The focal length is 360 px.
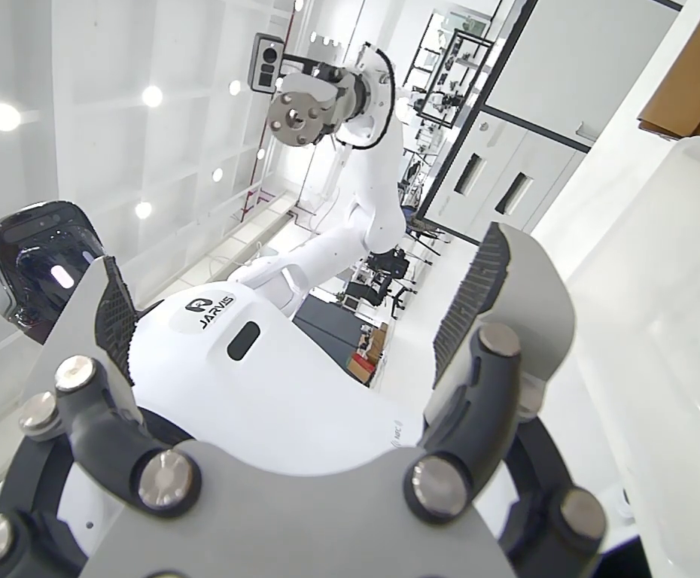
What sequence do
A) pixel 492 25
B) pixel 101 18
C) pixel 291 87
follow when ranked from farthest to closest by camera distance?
pixel 492 25
pixel 101 18
pixel 291 87

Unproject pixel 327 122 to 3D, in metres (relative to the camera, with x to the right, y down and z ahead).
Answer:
(-0.026, -0.167, 0.347)

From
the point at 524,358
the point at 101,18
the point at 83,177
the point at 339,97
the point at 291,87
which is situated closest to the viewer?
the point at 524,358

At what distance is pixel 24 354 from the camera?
4.727 metres

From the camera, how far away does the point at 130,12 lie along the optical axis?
331.5 centimetres

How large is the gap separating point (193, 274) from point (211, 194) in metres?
1.556

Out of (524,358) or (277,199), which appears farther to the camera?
(277,199)

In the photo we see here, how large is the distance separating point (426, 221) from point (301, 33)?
258.53 inches

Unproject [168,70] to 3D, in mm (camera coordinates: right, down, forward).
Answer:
(-2417, -2853, 4171)

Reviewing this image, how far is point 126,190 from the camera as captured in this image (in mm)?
4587

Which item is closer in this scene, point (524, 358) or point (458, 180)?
point (524, 358)

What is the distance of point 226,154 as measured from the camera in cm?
591.1

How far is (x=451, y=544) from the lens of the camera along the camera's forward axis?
0.189 feet

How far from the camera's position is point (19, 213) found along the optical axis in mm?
436

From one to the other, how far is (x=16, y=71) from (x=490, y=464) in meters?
4.786

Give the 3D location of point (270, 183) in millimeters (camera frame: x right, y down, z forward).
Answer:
(-1633, -2047, 6824)

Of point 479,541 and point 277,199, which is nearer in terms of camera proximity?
point 479,541

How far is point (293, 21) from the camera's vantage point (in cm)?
568.8

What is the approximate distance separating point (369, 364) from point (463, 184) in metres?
3.878

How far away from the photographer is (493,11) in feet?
16.679

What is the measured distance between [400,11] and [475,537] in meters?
7.070

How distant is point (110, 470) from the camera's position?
0.060 meters

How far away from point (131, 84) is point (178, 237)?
8.775ft
